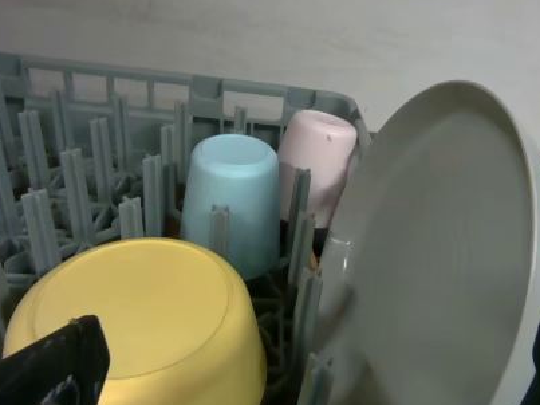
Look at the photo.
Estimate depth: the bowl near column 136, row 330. Approximately 17.5 centimetres.
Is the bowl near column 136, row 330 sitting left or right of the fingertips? Left.
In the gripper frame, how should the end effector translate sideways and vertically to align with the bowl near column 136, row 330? Left 7.5 centimetres / down 5.8 centimetres.
